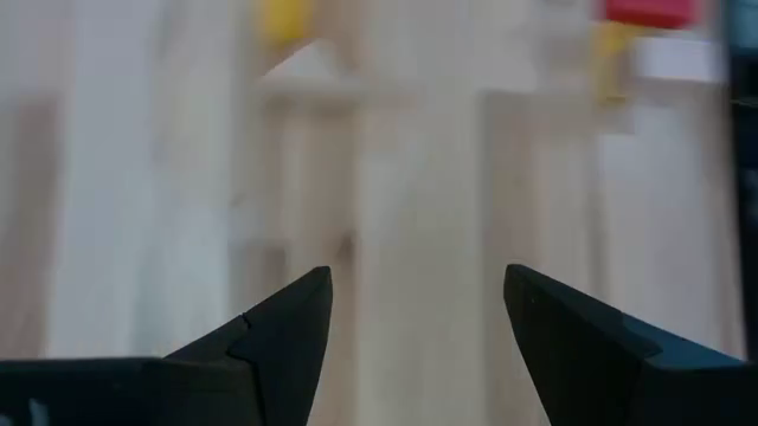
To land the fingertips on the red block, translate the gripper 20.1 cm to the right, 9.8 cm up and 21.6 cm forward.
